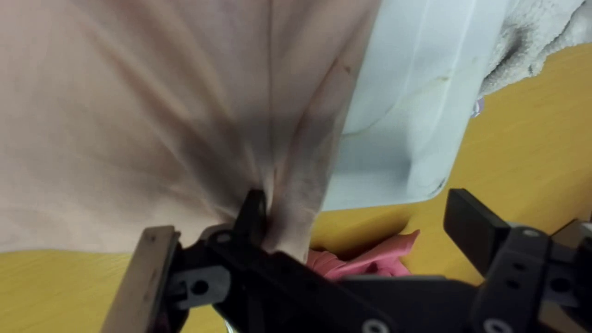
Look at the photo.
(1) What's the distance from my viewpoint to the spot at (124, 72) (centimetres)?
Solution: About 12.6 centimetres.
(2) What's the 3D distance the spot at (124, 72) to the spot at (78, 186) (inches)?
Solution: About 2.1 inches.
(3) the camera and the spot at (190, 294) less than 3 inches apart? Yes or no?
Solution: No.
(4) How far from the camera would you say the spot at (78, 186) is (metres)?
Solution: About 0.141 metres.
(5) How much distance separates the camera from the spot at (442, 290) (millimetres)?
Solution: About 92 millimetres.
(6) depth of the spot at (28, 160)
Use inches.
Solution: About 5.2 inches.
